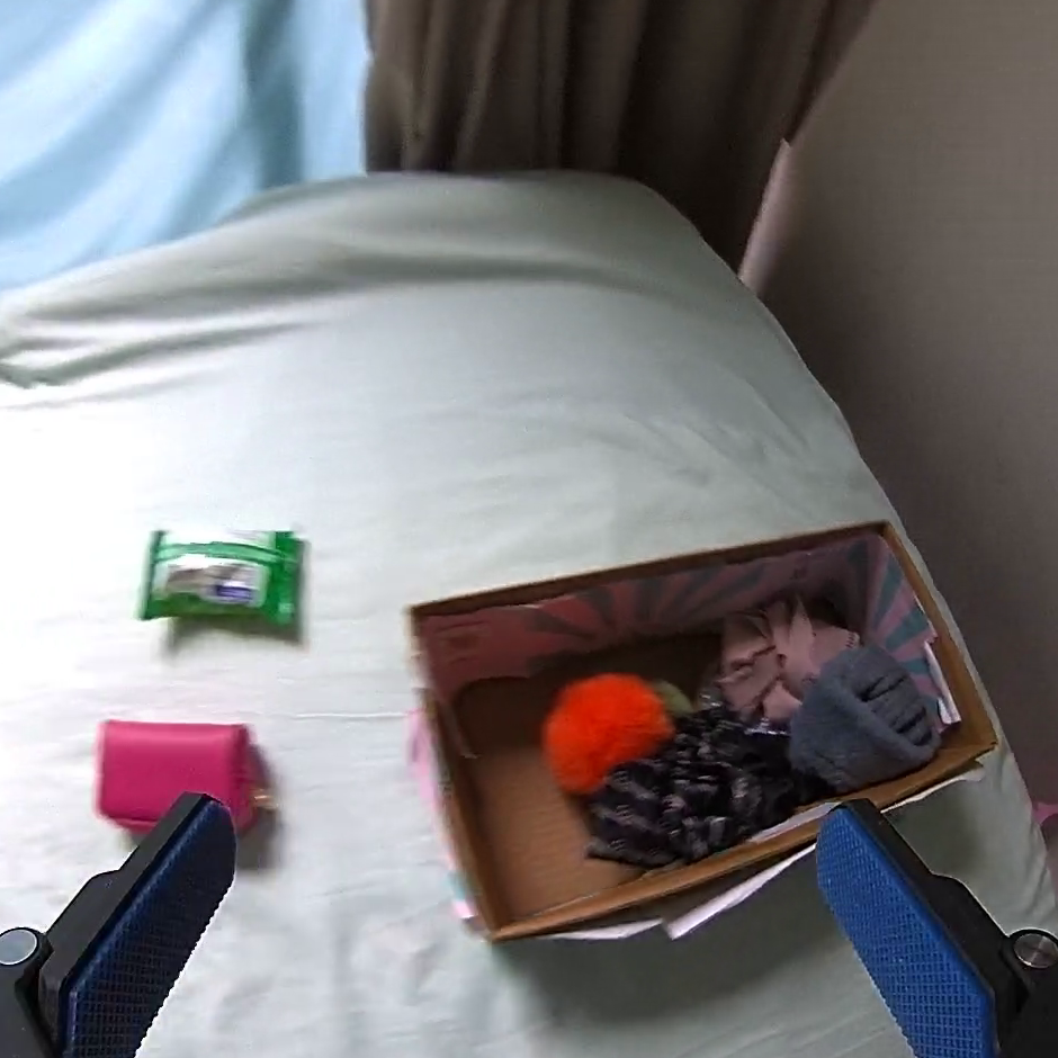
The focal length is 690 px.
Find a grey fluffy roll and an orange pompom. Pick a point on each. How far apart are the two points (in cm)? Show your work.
Grey fluffy roll: pixel (861, 710), depth: about 34.3 cm
Orange pompom: pixel (604, 729), depth: about 36.3 cm
Difference in the image plane: about 14.0 cm
Depth difference = 36.3 - 34.3 = 2.0 cm
Total distance = sqrt(difference in the image plane^2 + depth difference^2) = sqrt(14.0^2 + 2.0^2) = 14.1 cm
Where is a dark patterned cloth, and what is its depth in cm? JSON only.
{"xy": [687, 800], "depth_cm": 34.4}
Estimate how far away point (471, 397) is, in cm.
54.2
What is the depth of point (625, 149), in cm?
75.0
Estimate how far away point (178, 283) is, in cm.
54.1
